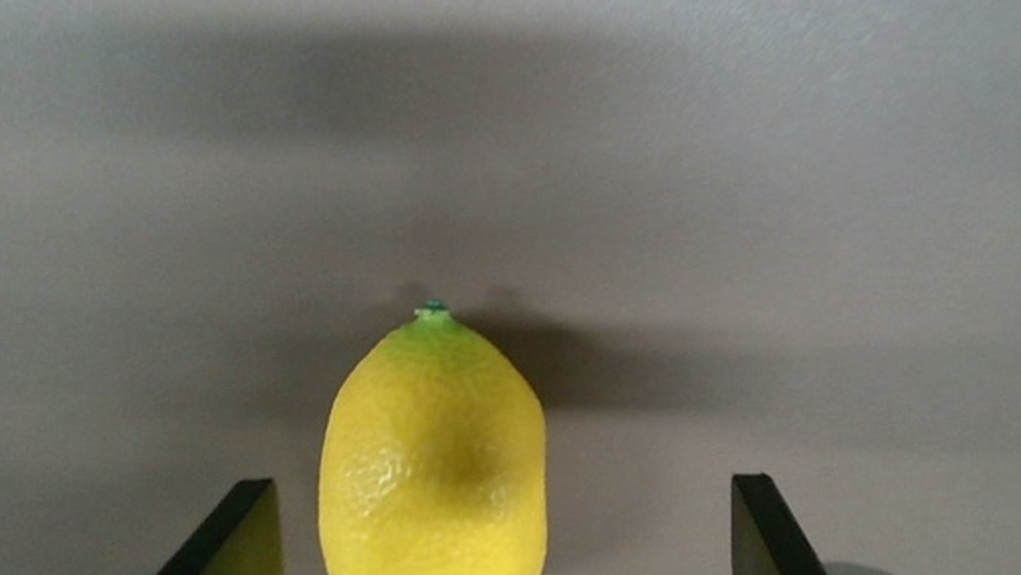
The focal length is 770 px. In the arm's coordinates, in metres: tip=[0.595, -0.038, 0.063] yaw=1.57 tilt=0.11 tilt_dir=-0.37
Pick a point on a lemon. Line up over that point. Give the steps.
Lemon: at (431, 466)
Where the gripper would land: (516, 429)
Error right in the picture ≈ -0.019 m
Error up in the picture ≈ -0.001 m
Picture right, in the arm's axes = (cos(yaw), sin(yaw)) = (cos(1.57), sin(1.57)) = (0.001, 1.000)
Picture up, in the arm's axes = (-sin(yaw), cos(yaw)) = (-1.000, 0.001)
Move = error right · picture right + error up · picture up = -0.019 · (0.001, 1.000) + (-0.001) · (-1.000, 0.001) = (0.001, -0.019) m
Target = tip + move = (0.595, -0.038) + (0.001, -0.019) = (0.596, -0.057) m
Length of the move = √(0.001² + (-0.019)²) = 0.019 m
Lined up before moving (within 0.02 m)? 0.019 < 0.02, so yes
